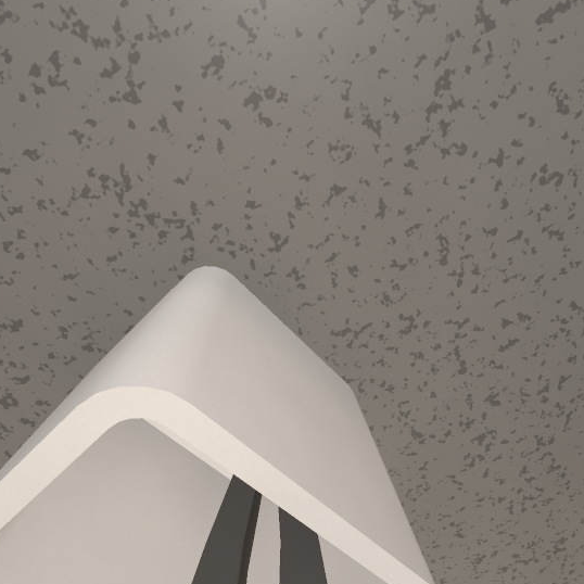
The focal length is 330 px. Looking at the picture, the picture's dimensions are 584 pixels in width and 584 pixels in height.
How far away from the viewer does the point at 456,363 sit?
5.96 inches

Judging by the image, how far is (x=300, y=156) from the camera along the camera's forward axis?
11.8 centimetres

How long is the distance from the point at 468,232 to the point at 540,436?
12.1 centimetres

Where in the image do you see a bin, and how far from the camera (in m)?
(173, 491), 0.130 m

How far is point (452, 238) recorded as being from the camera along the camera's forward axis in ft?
0.43

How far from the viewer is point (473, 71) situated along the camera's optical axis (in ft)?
0.37

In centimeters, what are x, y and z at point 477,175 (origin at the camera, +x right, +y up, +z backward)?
(7.0, 4.4, -12.5)

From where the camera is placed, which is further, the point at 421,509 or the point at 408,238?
the point at 421,509

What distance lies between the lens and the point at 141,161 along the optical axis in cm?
11.4

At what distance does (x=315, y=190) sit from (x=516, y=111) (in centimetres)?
7.7

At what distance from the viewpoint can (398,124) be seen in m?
0.12

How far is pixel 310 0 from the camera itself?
104 millimetres

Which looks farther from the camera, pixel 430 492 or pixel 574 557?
pixel 574 557

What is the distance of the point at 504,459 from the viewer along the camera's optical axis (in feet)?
0.57

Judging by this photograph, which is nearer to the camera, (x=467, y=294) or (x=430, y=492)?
(x=467, y=294)

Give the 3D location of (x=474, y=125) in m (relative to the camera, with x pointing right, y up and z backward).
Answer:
(0.066, 0.060, -0.119)

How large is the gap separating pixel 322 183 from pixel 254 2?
0.06 metres

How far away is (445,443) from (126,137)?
0.20m
